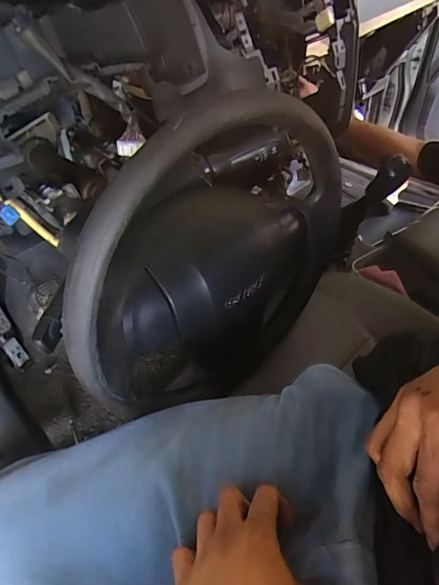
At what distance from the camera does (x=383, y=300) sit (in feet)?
1.983

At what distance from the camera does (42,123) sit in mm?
709

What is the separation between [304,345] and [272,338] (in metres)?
0.058

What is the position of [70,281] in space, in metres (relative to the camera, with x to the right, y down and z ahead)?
(-0.113, -0.008, 0.295)

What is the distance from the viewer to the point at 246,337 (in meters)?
0.562

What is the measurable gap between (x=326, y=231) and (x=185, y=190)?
200 millimetres

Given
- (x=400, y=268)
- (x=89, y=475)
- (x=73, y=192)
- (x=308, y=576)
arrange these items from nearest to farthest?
(x=308, y=576) < (x=89, y=475) < (x=73, y=192) < (x=400, y=268)

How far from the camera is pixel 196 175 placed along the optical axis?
477mm

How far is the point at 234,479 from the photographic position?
0.349 meters

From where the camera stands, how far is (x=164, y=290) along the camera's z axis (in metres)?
0.387

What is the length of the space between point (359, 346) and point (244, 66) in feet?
1.457

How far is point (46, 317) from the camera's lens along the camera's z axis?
403 mm

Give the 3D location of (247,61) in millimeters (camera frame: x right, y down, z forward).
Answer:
(40, -327, 551)

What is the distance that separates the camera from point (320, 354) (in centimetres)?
60.1

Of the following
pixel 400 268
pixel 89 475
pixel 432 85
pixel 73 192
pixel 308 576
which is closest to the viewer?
pixel 308 576

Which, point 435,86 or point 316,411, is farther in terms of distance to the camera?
point 435,86

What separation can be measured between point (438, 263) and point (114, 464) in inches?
23.05

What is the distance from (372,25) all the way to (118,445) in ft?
2.821

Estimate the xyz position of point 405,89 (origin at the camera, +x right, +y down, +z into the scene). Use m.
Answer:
(0.591, -0.646, 1.238)

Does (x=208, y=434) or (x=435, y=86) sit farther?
(x=435, y=86)

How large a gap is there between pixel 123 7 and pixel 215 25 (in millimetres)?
137

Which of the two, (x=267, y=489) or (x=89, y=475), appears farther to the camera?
(x=89, y=475)

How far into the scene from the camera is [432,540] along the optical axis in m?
0.270
